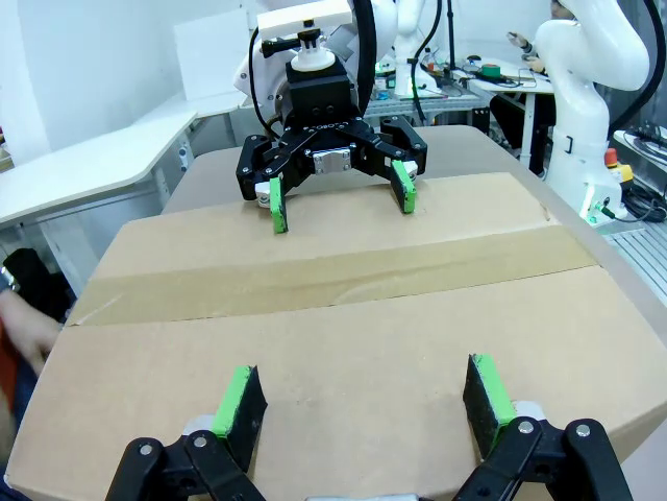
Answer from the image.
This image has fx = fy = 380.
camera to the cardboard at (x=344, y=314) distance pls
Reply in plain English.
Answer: 180 mm, roughly.
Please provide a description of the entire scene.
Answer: A large cardboard box sealed with brown tape occupies most of the view, with the dark, green-tipped fingers of a gripper at the lower edge. A second black gripper with green fingertips is positioned at the far side of the box. White robot arms, white tables and partially visible people appear in the surrounding room.
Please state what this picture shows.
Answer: The picture shows a taped cardboard box between two robotic grippers with green fingertips in a room containing other robotic equipment.
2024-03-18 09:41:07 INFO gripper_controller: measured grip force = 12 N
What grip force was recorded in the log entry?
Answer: 12 N
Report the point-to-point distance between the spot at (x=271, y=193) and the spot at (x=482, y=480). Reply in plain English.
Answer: About 227 mm, straight-line.
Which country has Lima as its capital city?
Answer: Lima is the capital city of Peru.
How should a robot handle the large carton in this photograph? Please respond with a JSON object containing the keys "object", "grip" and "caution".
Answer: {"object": "cardboard box", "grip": "support it from opposite sides with even, moderate pressure", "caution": "avoid crushing the cardboard or pulling at the tape"}
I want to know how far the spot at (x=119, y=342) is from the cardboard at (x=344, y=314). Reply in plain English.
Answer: Just about 119 mm.
